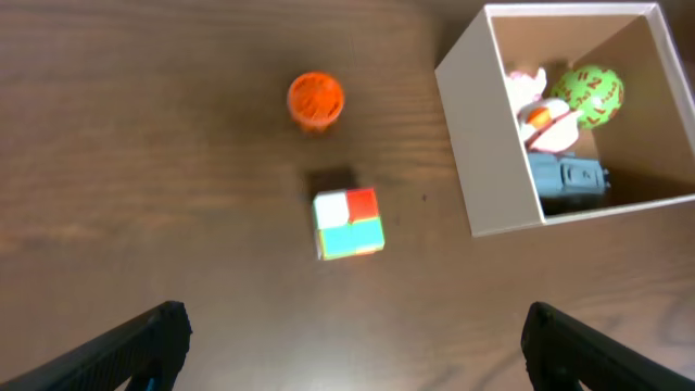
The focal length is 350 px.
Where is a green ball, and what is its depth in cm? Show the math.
Pixel: (590, 87)
Endpoints: (570, 70), (612, 116)
Size in the image = sqrt((612 - 570)**2 + (116 - 70)**2) = 62 px
Real size ~ 6.2 cm
Distance = focal length * real size / size in the image = 350 * 6.2 / 62 = 35.0 cm
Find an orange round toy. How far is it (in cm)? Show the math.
Pixel: (315, 97)
Endpoints: (295, 120), (336, 79)
Size in the image = sqrt((336 - 295)**2 + (120 - 79)**2) = 58 px
Real size ~ 5.7 cm
Distance = focal length * real size / size in the image = 350 * 5.7 / 58 = 34.4 cm
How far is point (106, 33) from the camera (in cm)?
32.9
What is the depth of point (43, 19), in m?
0.321
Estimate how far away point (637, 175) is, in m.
0.359
